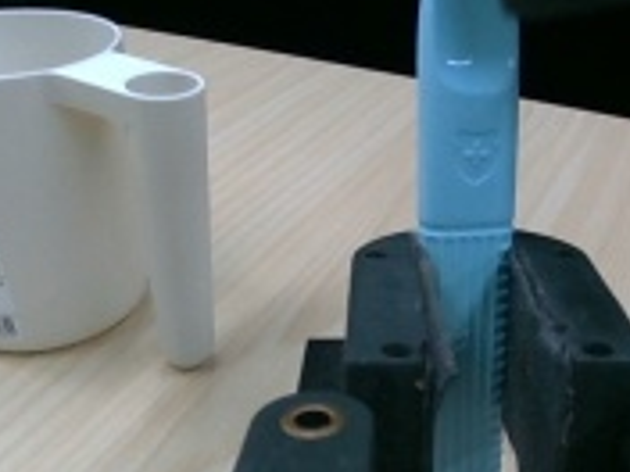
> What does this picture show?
A black gripper holds a ridged light blue plastic object above a pale wood-grain table, with a white cup with a handle standing to the left.
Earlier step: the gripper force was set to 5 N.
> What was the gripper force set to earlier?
5 N
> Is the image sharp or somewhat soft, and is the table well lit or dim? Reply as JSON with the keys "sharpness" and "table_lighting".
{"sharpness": "somewhat soft", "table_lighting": "well lit"}
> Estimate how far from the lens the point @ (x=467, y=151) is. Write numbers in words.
Eight centimetres.
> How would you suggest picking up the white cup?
Grip it gently by its handle and keep it upright.
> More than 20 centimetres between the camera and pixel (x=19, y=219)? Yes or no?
Yes.
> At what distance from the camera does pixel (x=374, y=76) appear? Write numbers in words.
Forty-nine centimetres.
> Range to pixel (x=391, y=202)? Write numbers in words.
Thirty-six centimetres.
